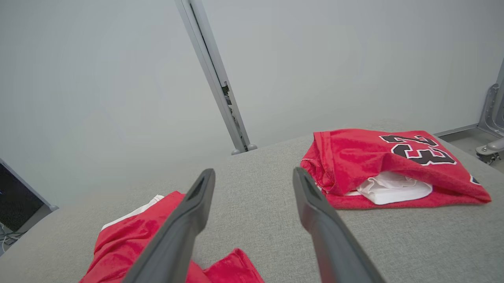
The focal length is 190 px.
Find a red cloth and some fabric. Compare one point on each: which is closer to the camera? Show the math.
Red cloth: at (351, 153), depth ≈ 30.5 cm
Fabric: at (389, 188), depth ≈ 25.1 cm
Depths: 25.1 < 30.5
Closer: fabric
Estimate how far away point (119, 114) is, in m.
0.716
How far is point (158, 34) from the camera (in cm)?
59.5
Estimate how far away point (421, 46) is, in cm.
61.5
